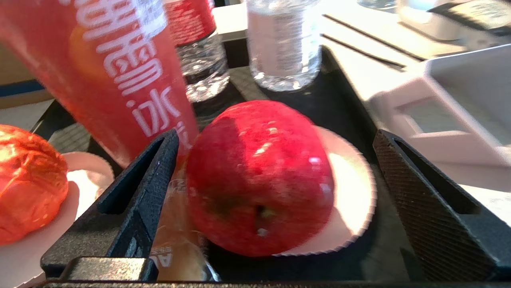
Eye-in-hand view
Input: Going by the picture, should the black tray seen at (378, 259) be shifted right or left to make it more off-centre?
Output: right
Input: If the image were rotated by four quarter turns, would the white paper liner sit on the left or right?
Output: right
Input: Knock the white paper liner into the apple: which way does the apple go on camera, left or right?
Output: left
